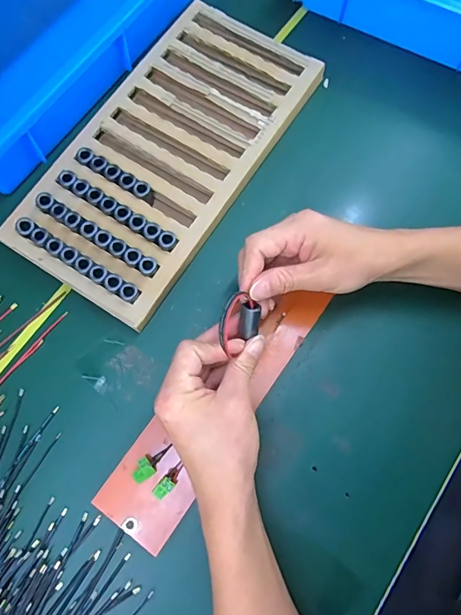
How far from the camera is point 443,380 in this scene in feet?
1.35

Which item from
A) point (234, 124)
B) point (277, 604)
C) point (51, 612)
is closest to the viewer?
point (277, 604)

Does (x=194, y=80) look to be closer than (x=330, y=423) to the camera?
No

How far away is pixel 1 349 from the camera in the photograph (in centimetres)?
39.8

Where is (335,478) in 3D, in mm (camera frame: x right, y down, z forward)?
(94, 154, 385)

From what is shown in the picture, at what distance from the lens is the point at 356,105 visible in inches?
18.97

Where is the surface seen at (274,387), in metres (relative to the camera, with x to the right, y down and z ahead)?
(0.041, 0.075, 0.398)

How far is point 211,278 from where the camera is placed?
422mm

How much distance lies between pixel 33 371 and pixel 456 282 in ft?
1.29

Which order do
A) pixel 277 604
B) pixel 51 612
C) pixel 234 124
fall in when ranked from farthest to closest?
pixel 234 124 > pixel 51 612 > pixel 277 604

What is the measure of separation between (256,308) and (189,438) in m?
0.11

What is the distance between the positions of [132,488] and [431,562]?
10.16 inches

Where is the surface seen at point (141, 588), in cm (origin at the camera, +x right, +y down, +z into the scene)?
(-7.4, 23.2, 34.8)

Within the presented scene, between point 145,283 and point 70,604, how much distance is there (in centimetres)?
27.6

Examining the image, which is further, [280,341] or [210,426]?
[280,341]

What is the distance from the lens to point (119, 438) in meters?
0.38

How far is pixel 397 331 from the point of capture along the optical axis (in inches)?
16.35

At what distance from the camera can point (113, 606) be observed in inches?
13.49

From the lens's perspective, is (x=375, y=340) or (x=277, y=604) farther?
(x=375, y=340)

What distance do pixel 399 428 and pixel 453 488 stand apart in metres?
0.07

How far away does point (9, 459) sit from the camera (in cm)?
37.1

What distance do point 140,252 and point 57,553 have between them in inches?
10.70

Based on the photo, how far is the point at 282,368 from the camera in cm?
39.8
